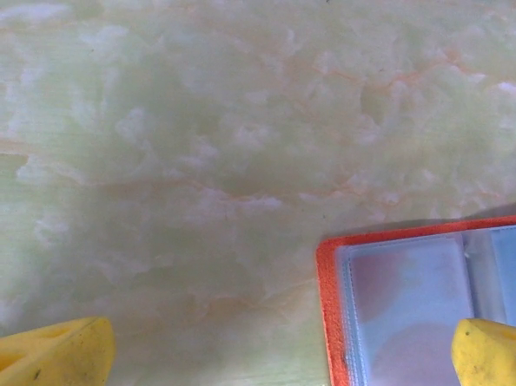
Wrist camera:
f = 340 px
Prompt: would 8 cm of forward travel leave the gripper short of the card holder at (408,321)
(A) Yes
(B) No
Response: B

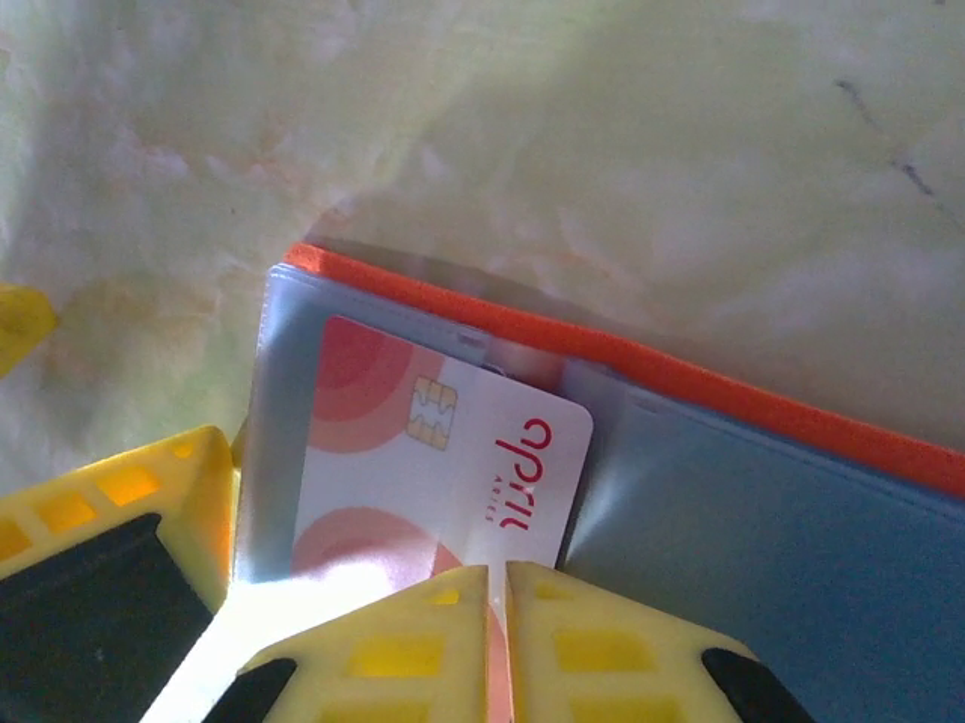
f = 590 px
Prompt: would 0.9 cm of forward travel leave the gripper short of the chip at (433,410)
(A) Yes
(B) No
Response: A

